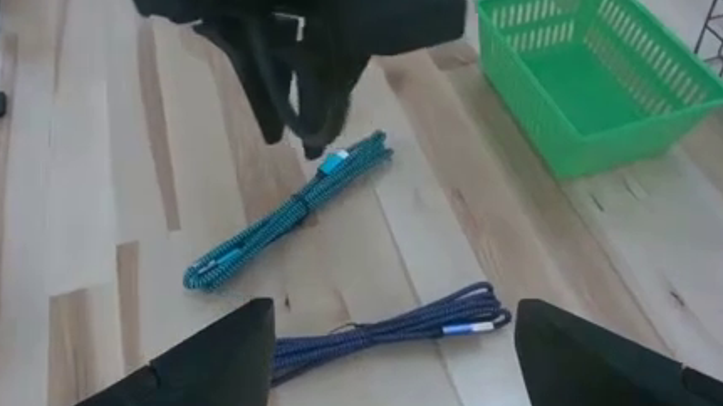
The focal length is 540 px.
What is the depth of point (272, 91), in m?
0.304
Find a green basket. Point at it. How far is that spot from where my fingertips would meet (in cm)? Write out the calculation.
Where the fingertips would meet: at (398, 317), depth ≈ 10.9 cm
Green basket: at (606, 88), depth ≈ 41.9 cm
Ahead = object depth - fingertip depth = 41.9 - 10.9 = 31.0 cm
Right of the fingertips ≈ 19.2 cm
Down from the fingertips ≈ -12.5 cm
Total distance = sqrt(ahead^2 + right^2 + down^2) = sqrt(31.0^2 + 19.2^2 + (-12.5)^2) = 38.5 cm
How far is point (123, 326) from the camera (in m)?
0.328
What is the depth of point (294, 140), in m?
0.407
